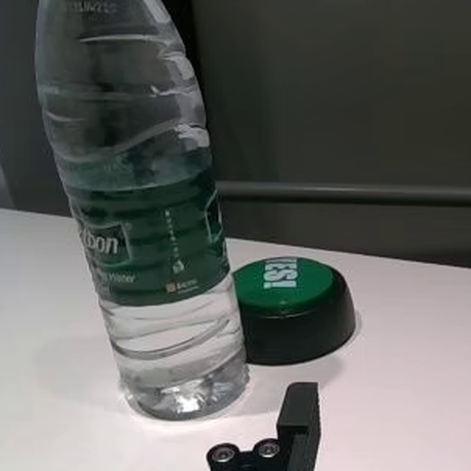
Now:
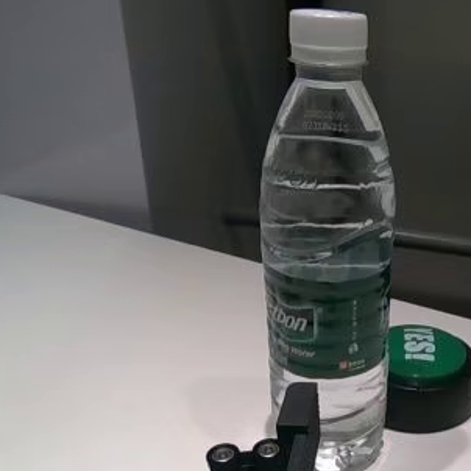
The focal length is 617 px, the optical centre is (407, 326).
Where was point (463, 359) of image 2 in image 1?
[330, 282]
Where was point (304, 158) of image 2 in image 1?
[72, 46]
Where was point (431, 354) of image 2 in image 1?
[292, 280]
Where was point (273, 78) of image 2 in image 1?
hidden
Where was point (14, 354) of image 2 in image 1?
out of view
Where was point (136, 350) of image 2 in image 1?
out of view
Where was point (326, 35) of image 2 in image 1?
out of view
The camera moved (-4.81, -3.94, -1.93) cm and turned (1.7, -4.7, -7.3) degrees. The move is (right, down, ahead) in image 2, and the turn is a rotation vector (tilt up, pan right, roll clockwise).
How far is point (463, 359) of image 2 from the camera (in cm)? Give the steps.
Same point in image 1: (330, 282)
Lens distortion: small
With the camera's turn undone = (330, 282) rotated by (-1.7, 4.7, 7.3) degrees = (386, 294)
Disparity in x = 386 − 463 = -77 px
Pixels from centre = 386 − 407 = -21 px
Depth = (focal length × move right − pixels from centre × move ahead) ÷ disparity = (617 × (-4.81) − (-21) × (-1.93)) ÷ (-77) = (-2967.77 − 40.53) ÷ (-77) = -3008.3 ÷ (-77) = 39.1 cm
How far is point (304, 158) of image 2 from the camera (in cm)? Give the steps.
Same point in image 1: (72, 46)
Lens distortion: too large to triangulate
Depth by eye ≈ 25.5 cm
